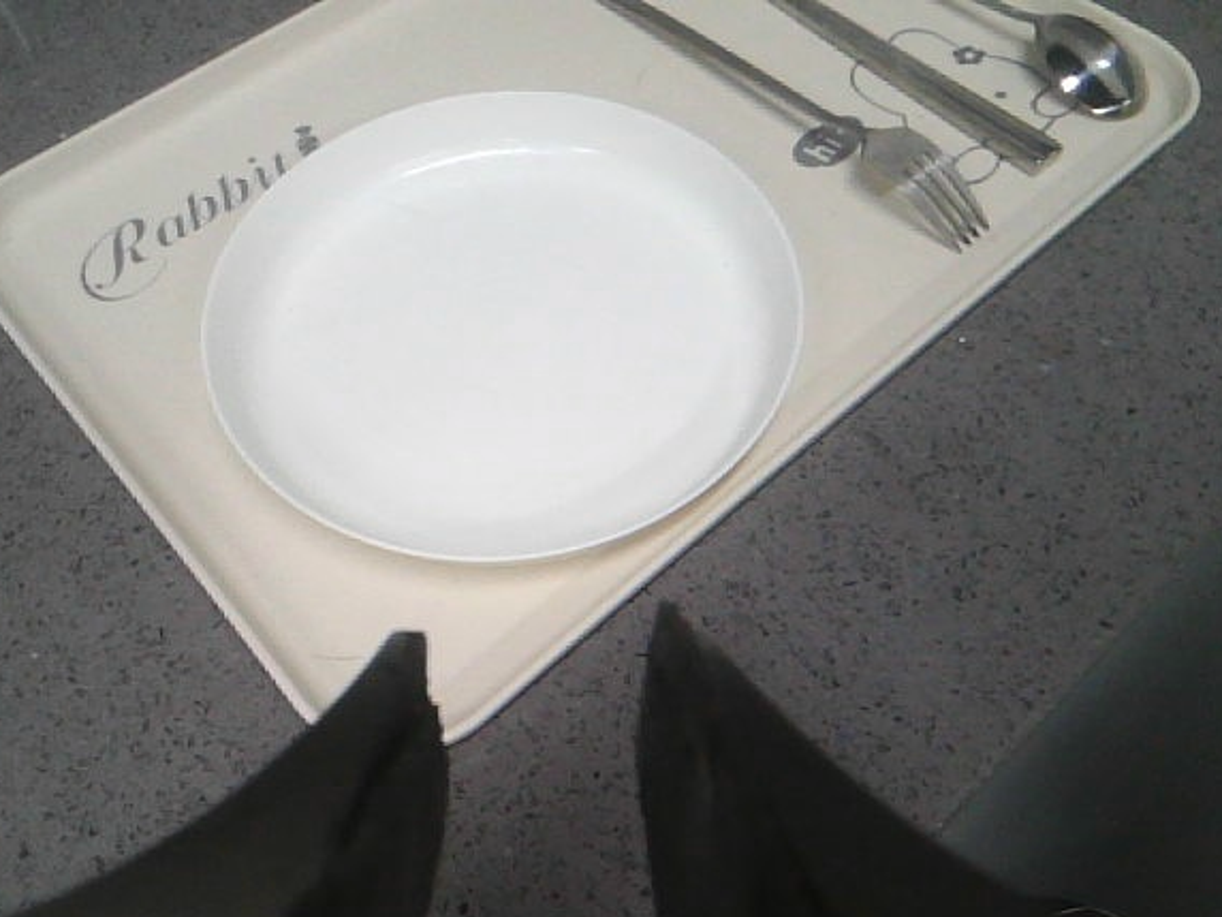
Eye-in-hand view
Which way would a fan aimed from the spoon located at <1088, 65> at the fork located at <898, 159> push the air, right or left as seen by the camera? left
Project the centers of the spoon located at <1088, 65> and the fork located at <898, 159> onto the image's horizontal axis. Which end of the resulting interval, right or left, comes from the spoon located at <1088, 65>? right
